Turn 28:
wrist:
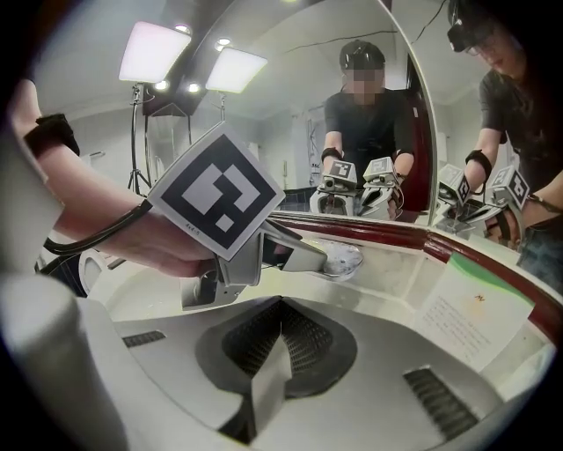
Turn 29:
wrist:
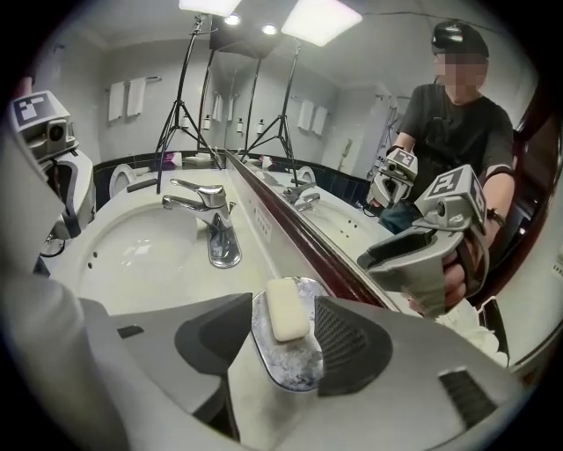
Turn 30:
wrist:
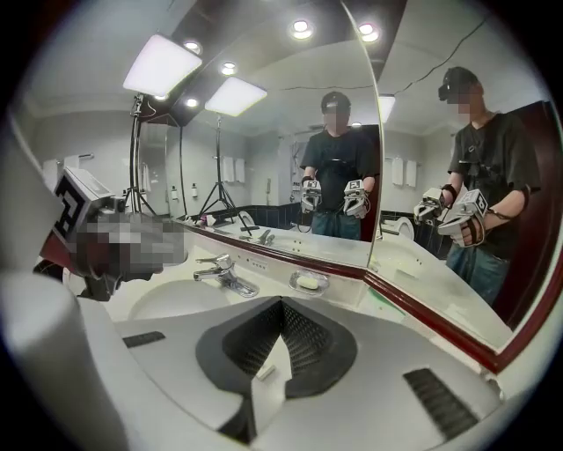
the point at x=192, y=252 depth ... 69.7cm
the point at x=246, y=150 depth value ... 197.4cm
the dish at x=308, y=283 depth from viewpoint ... 34.2cm
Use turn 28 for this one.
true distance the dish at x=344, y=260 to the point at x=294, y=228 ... 12.7cm
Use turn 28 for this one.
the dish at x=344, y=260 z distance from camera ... 18.6cm
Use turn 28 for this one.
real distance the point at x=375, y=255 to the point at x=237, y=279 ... 20.8cm
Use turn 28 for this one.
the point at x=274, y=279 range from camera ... 28.7cm
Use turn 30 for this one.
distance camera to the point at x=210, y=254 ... 68.5cm
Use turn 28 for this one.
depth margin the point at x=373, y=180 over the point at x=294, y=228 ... 5.8cm
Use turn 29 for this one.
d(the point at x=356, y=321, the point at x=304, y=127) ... 191.2cm
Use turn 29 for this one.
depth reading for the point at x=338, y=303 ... 8.6cm
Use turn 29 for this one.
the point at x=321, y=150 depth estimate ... 171.5cm
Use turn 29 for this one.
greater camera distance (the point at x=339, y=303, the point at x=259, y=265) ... the point at x=259, y=265
